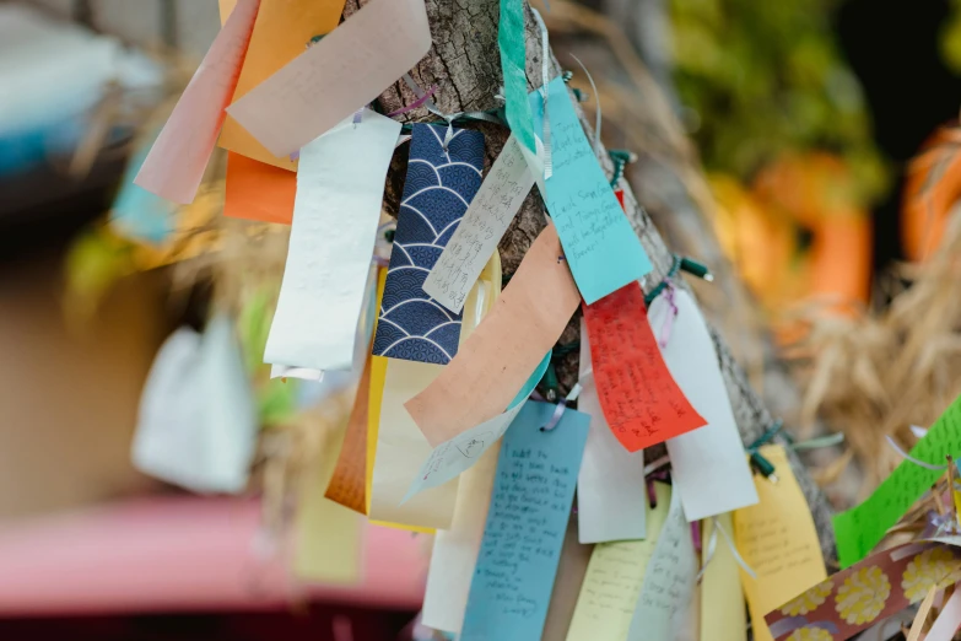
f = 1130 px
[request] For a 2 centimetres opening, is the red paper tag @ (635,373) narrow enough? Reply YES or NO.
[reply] NO.
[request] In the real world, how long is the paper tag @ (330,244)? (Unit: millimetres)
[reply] 139 millimetres.
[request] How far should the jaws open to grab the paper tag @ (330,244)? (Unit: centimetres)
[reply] 4.4 centimetres.
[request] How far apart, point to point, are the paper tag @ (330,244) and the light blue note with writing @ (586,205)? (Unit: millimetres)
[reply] 143 millimetres.
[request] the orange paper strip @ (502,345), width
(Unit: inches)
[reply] 1.5 inches.
